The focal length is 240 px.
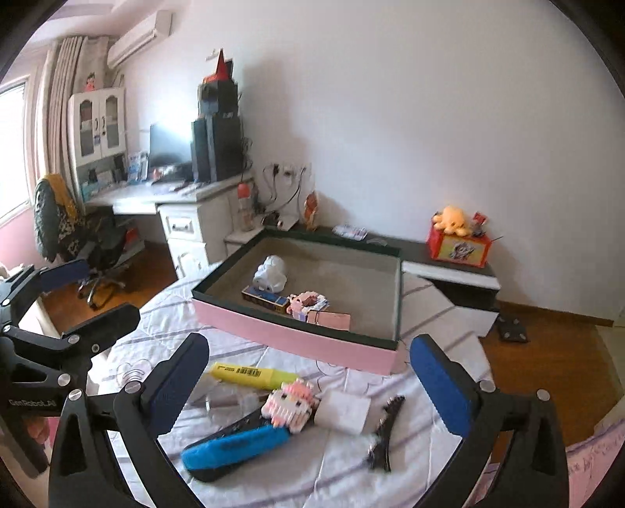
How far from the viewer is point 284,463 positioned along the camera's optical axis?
169mm

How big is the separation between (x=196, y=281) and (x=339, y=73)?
1.24 meters

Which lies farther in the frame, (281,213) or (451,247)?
(281,213)

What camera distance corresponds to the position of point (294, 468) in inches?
6.47

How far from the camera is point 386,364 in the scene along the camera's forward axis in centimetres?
24.8

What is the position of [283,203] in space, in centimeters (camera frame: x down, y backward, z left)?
(-39.1, -142.6, 14.7)

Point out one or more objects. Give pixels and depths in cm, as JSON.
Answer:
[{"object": "white box", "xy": [344, 412], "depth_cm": 20.0}, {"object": "pink-sided tray", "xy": [297, 338], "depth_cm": 27.2}, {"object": "yellow highlighter", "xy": [254, 375], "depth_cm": 24.5}, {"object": "rose-gold box", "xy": [330, 321], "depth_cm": 27.7}, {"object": "red toy box", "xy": [459, 244], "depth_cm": 102.7}, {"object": "black clip", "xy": [385, 434], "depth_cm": 18.3}]

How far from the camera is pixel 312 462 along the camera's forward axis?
0.556ft

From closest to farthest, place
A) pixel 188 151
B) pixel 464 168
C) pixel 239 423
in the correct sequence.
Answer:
pixel 239 423 < pixel 464 168 < pixel 188 151

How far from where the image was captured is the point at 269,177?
136.8cm

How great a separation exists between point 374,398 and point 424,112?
1288 mm

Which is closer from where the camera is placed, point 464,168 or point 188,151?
point 464,168

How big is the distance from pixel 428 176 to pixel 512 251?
29.22 inches

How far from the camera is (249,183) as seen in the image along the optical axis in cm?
137.8

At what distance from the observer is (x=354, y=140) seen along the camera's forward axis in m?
1.14

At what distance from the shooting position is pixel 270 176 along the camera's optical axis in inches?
53.72

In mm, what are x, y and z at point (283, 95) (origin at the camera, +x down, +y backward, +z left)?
(-966, -1101, 136)

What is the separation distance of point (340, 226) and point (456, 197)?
70.7 centimetres
